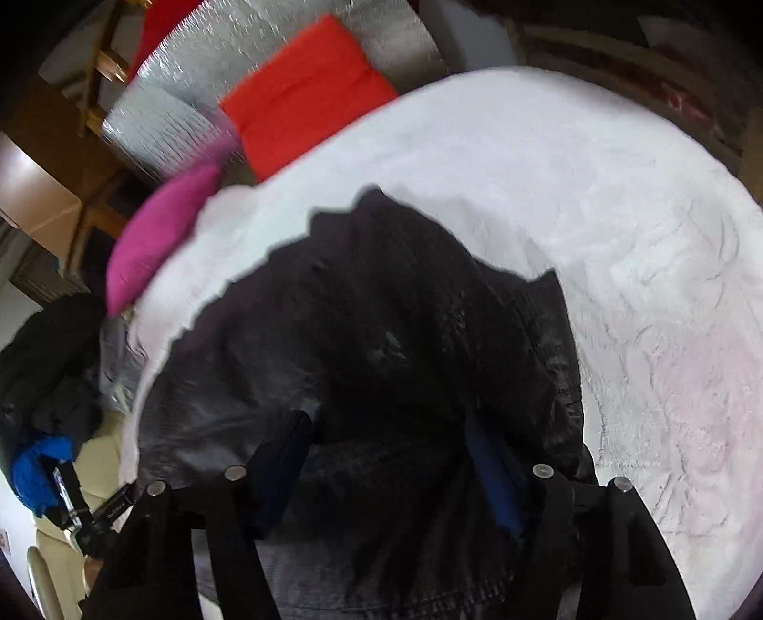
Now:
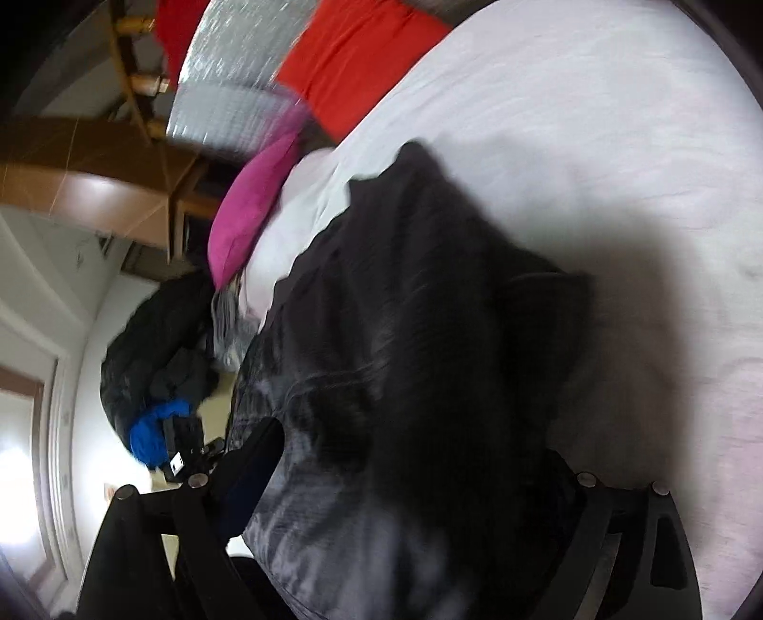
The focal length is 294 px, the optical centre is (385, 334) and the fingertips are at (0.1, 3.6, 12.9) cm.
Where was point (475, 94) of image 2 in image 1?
[429, 156]
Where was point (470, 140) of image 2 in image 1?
[426, 194]
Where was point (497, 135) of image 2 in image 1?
[453, 193]
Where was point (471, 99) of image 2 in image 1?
[426, 160]
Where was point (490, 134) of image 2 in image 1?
[446, 192]
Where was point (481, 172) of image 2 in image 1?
[445, 221]
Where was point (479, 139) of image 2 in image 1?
[434, 194]
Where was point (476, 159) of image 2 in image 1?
[433, 211]
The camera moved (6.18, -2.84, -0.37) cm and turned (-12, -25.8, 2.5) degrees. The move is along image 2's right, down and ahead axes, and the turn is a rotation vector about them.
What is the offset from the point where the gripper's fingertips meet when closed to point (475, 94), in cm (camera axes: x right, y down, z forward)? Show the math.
Match in image 1: (429, 156)
Lens distortion: too large to triangulate
Depth ~ 18.2 cm
Right of the camera ~ 7.8 cm
Down from the camera ~ -20.9 cm
Offset = (right, down, depth) - fingertips = (7.8, -20.9, 18.2) - (0.1, 3.6, 12.9) = (7.7, -24.5, 5.3) cm
Would the fingertips close on that exact spot? no
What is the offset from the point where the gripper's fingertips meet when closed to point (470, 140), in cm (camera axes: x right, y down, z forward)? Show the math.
Match in image 1: (426, 194)
Lens distortion: too large to triangulate
Depth ~ 17.5 cm
Right of the camera ~ 6.3 cm
Down from the camera ~ -14.3 cm
Offset = (right, down, depth) - fingertips = (6.3, -14.3, 17.5) - (0.1, 3.6, 12.9) = (6.2, -17.9, 4.6) cm
Would the fingertips close on that exact spot? no
